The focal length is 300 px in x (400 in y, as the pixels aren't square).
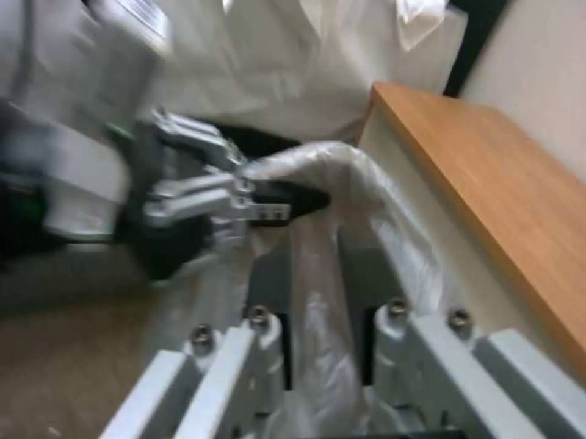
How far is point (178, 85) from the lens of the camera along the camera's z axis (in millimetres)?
371

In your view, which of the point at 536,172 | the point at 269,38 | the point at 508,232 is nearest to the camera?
the point at 508,232

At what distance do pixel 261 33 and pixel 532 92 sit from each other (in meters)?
0.51

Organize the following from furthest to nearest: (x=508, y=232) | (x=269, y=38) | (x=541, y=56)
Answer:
(x=541, y=56)
(x=269, y=38)
(x=508, y=232)

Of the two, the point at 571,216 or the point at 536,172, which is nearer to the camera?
the point at 571,216

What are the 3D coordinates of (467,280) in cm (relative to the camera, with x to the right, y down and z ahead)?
(19.0, 5.0, 32.2)

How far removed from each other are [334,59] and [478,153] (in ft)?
0.77

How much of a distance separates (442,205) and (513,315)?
11.0cm

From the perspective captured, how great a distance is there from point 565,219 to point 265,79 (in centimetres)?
40.4

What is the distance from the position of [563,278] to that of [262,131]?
0.40 metres

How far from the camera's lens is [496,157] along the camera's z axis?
42.7 cm

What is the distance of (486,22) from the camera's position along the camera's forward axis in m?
0.58

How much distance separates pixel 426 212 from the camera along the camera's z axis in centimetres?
36.8

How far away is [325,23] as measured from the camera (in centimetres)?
34.9

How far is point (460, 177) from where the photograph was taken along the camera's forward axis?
1.127ft

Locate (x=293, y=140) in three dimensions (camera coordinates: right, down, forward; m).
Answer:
(-0.001, -0.103, 0.522)

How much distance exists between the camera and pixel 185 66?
0.36 m

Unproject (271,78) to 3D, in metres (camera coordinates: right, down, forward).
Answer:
(-0.029, -0.139, 0.392)

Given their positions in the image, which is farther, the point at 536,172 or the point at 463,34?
the point at 463,34

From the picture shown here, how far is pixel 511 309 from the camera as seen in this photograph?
0.926 feet

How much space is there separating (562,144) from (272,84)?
502mm

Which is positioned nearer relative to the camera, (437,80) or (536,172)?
(536,172)

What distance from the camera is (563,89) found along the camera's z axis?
503 millimetres
